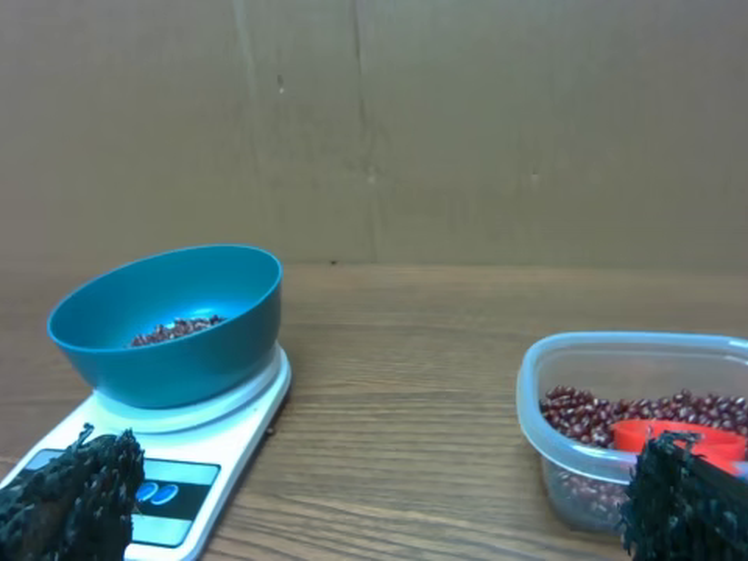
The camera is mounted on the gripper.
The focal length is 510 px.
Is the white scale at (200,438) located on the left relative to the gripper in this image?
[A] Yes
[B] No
[A]
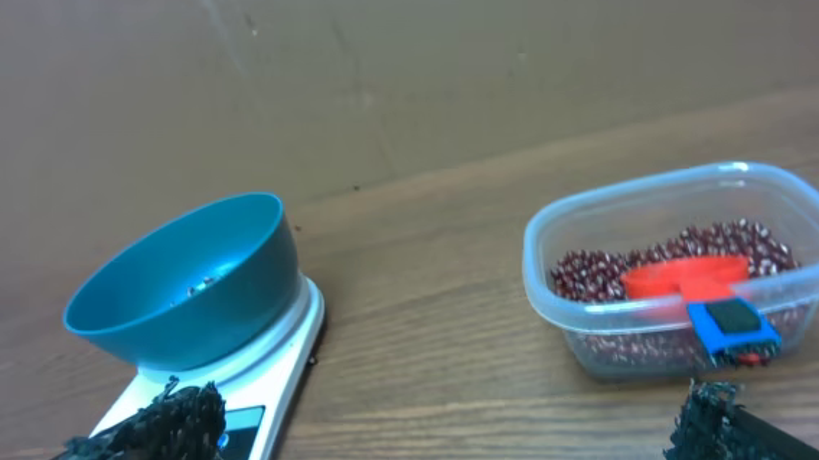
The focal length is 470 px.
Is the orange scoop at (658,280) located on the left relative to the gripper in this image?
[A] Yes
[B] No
[B]
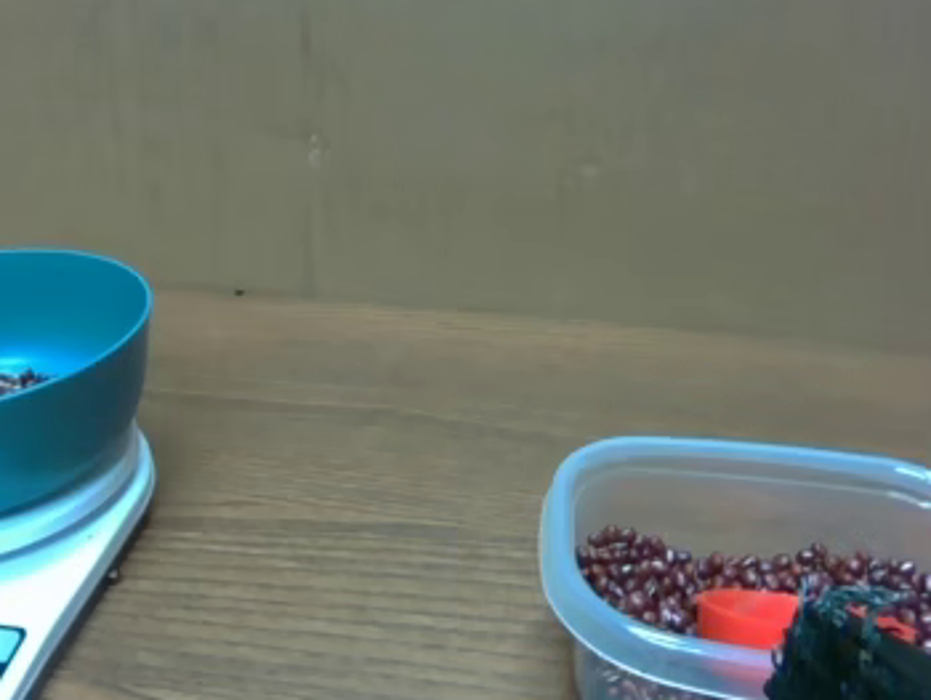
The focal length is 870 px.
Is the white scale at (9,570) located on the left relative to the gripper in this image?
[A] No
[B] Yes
[B]
